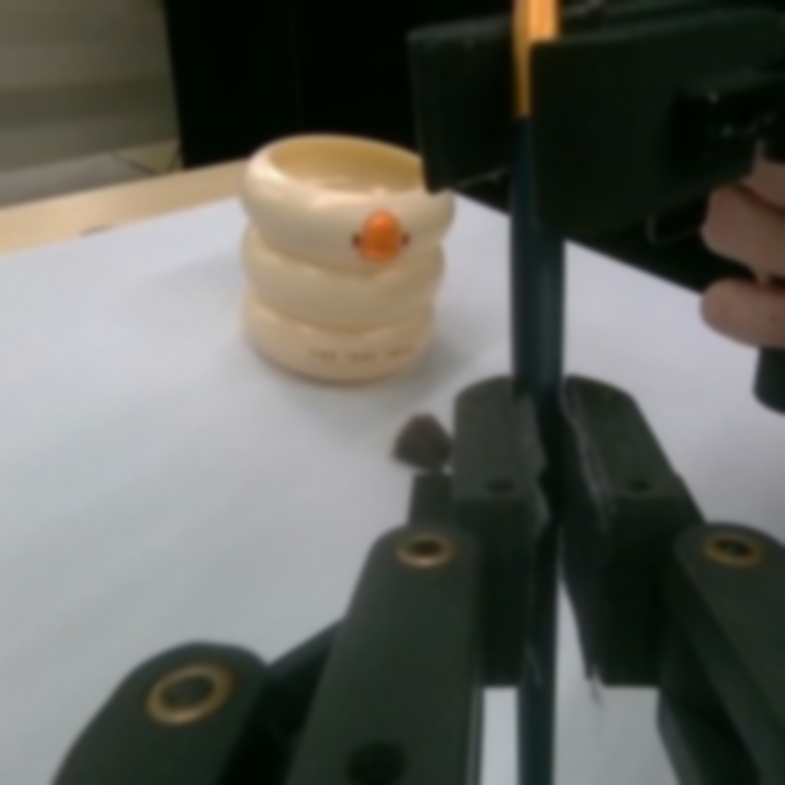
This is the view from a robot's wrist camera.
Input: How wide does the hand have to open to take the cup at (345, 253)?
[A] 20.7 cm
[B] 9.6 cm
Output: B
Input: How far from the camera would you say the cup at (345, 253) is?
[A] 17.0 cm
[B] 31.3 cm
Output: B
